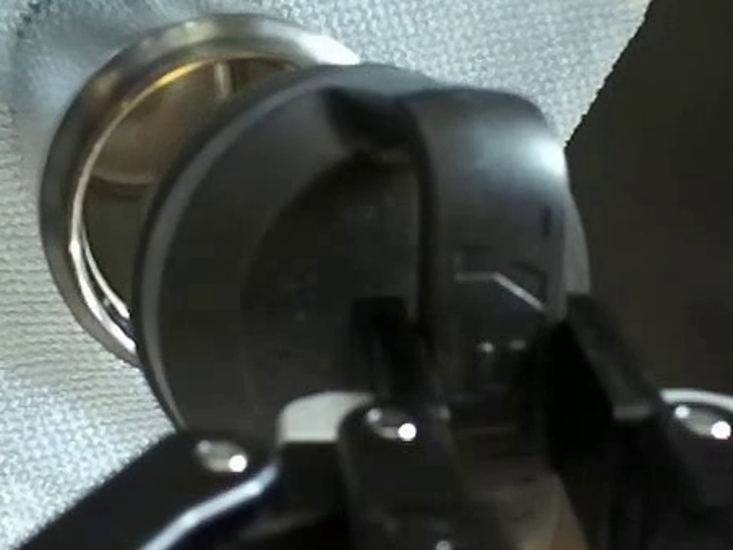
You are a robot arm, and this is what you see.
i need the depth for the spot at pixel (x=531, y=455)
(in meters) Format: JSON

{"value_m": 0.174}

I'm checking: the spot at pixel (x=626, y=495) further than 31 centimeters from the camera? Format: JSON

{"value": false}

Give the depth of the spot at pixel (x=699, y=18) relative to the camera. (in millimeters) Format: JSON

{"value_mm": 506}

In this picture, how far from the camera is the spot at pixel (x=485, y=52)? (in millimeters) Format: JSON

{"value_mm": 479}

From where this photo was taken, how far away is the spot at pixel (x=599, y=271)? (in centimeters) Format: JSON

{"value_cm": 52.8}

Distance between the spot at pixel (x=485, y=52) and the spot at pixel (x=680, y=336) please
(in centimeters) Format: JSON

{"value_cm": 16.7}

